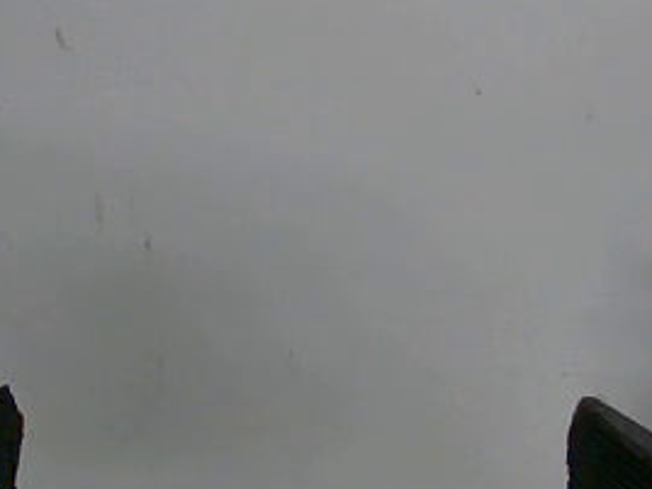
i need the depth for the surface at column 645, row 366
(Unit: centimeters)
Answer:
54.8 centimeters from the camera.
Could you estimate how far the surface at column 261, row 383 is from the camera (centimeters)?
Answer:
44.8 centimeters or so.
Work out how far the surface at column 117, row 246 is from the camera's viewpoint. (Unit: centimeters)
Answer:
The surface at column 117, row 246 sits about 44.1 centimeters away.
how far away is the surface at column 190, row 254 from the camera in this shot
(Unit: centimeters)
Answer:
Its depth is about 45.5 centimeters.
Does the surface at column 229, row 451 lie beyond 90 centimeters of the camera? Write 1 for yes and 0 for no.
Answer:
0
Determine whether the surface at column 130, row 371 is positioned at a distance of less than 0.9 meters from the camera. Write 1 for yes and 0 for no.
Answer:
1
